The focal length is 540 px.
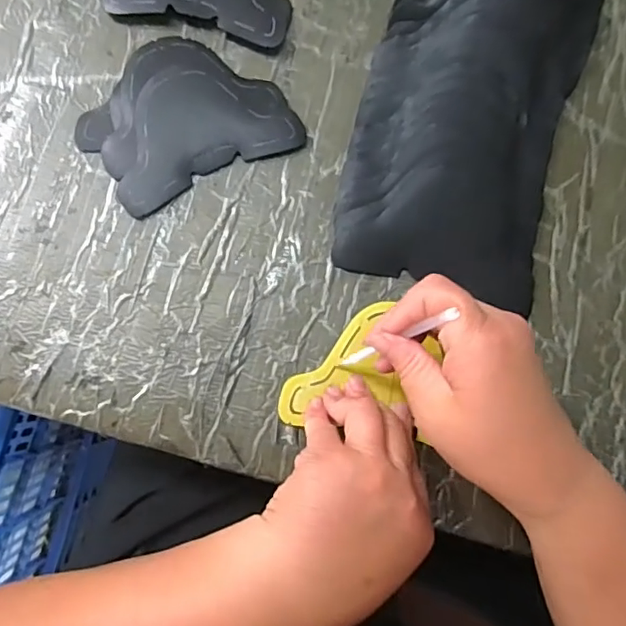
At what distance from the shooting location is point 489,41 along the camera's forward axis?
0.379m

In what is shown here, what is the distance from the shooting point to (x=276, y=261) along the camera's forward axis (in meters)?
0.367

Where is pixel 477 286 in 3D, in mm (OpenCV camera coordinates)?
(107, -20, 374)

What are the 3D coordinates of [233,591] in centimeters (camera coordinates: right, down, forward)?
(-3.9, 12.9, 26.3)

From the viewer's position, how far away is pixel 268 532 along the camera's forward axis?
27.6 cm

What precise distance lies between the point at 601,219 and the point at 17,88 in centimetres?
42.5

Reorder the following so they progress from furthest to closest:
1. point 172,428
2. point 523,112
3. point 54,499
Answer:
1. point 54,499
2. point 523,112
3. point 172,428

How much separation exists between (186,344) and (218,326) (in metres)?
0.024

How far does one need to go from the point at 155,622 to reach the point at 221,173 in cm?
26.8

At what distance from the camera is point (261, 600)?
0.261m

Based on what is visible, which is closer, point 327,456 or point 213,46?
point 327,456

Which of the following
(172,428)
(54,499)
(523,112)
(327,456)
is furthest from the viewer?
(54,499)

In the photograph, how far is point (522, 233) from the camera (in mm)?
378

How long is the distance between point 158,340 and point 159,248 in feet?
0.207

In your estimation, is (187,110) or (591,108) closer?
(187,110)

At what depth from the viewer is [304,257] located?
36.9cm

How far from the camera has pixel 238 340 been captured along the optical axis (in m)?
0.354

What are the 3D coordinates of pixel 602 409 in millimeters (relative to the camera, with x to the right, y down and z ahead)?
(182, 58, 373)

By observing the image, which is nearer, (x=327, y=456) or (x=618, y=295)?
(x=327, y=456)

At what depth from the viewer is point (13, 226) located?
34.9cm

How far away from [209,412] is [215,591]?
0.108 metres

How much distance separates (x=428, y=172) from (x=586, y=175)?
0.383ft

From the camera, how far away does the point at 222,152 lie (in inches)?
14.62
